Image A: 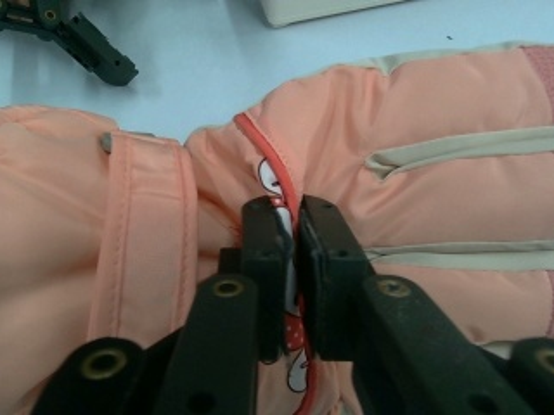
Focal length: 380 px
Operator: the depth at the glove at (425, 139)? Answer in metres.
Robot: 0.125 m
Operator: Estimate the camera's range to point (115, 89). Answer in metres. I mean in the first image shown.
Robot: 0.215 m
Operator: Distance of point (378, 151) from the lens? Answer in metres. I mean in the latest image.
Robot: 0.125 m
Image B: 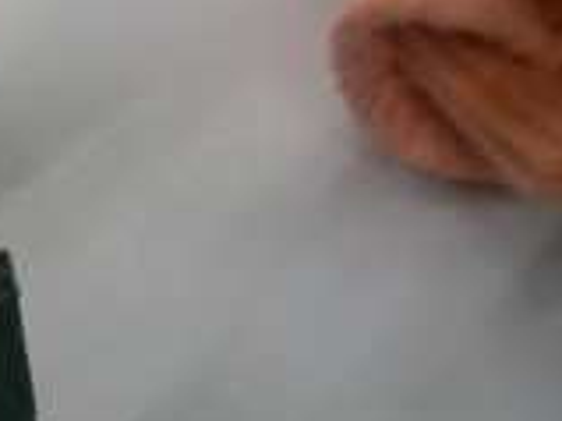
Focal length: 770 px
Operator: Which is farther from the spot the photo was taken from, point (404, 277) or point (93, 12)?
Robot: point (93, 12)
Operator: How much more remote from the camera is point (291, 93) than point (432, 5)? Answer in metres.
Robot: 0.042 m
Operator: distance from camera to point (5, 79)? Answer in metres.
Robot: 0.160 m
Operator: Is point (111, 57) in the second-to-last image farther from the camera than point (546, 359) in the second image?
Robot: yes
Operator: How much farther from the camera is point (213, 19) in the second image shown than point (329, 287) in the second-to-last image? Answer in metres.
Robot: 0.095 m
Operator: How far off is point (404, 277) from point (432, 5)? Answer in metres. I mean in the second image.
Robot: 0.047 m
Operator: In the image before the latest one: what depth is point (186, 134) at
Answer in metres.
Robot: 0.202 m
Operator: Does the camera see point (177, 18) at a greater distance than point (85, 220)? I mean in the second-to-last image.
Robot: yes
